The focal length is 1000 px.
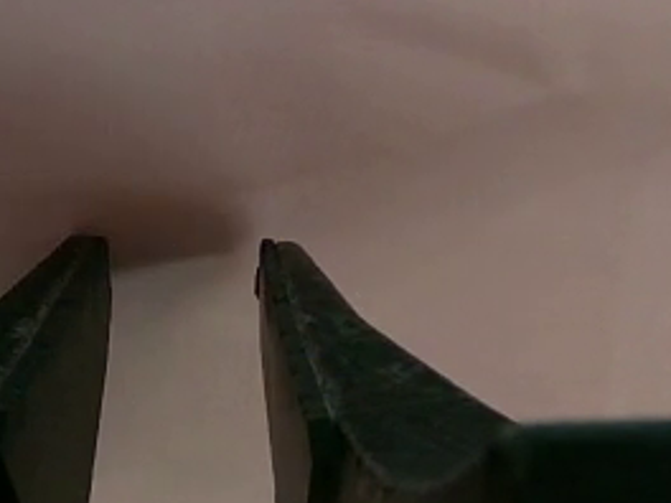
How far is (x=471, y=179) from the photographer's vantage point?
0.174m

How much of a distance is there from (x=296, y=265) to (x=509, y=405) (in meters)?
0.093

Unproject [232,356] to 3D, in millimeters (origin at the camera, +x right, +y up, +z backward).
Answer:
(-18, -18, -173)

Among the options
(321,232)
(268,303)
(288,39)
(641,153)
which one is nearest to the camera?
(268,303)

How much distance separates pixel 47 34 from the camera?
0.129 meters

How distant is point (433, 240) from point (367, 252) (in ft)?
0.041

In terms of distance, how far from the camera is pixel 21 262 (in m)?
0.147

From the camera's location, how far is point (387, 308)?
0.182 metres

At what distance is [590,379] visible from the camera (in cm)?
21.5

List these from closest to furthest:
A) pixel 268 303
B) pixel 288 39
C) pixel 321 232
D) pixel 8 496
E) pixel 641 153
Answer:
pixel 8 496
pixel 268 303
pixel 288 39
pixel 321 232
pixel 641 153

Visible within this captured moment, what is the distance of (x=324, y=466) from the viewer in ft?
0.226

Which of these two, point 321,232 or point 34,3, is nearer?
point 34,3

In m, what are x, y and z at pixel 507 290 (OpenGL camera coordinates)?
(0.031, -0.007, -0.192)

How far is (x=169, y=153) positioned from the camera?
147 millimetres

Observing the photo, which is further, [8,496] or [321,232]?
[321,232]

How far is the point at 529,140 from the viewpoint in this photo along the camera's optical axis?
0.175 metres

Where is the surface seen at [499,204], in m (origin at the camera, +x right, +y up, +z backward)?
(0.029, 0.009, -0.180)

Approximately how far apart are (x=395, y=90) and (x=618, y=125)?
4.7cm

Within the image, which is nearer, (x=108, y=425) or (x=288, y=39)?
(x=288, y=39)

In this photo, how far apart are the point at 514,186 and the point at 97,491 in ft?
0.297

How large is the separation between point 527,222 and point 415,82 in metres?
0.040

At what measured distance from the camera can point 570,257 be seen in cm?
19.4

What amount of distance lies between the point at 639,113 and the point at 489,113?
0.103 feet
